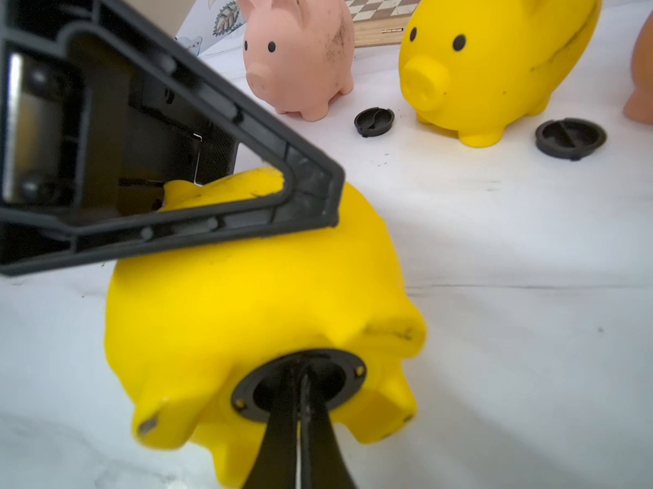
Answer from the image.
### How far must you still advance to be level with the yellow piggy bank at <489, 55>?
11.6 cm

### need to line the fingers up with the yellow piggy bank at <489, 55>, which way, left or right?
right

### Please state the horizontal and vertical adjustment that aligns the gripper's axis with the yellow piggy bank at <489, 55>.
right: 10.6 cm; up: 10.3 cm

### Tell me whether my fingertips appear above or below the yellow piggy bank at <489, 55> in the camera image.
below

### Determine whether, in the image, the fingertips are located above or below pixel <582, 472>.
above

